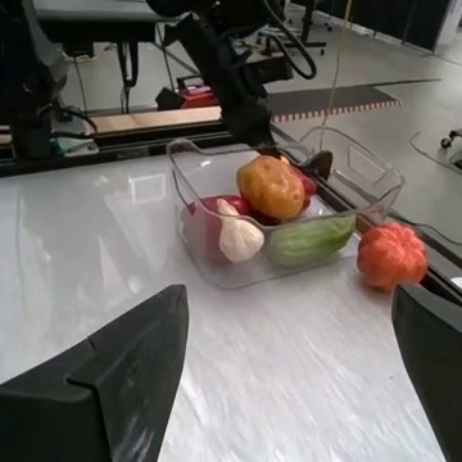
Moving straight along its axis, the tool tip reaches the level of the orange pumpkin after 33.2 centimeters.
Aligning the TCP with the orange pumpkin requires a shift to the right.
